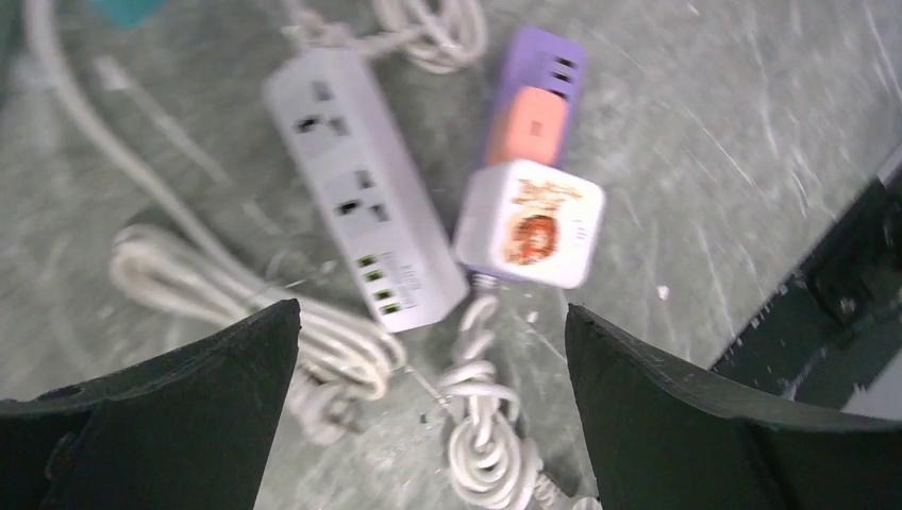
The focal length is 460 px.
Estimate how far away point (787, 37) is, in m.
0.369
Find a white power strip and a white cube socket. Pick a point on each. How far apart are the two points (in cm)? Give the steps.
White power strip: pixel (323, 100), depth ≈ 24.0 cm
White cube socket: pixel (534, 207), depth ≈ 22.2 cm
Gap in the image plane ≈ 12.2 cm
Depth gap = 24.0 − 22.2 = 1.8 cm
Distance = √(gap in the image plane² + depth gap²) = √(12.2² + 1.8²) = 12.3 cm
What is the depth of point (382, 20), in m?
0.298
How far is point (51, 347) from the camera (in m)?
0.258
